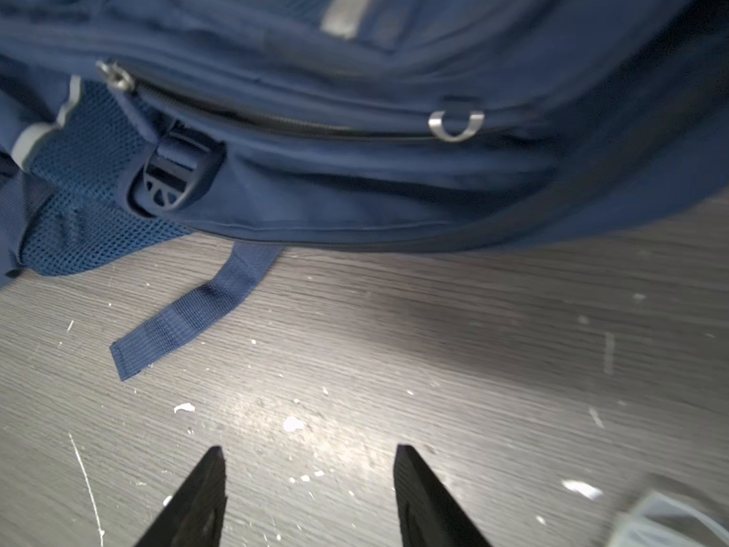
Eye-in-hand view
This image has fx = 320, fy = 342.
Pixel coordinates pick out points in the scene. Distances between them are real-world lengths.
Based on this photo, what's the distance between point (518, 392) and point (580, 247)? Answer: around 6.6 cm
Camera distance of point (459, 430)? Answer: around 16.1 cm
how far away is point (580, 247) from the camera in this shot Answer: around 15.5 cm
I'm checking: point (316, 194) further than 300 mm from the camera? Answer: no
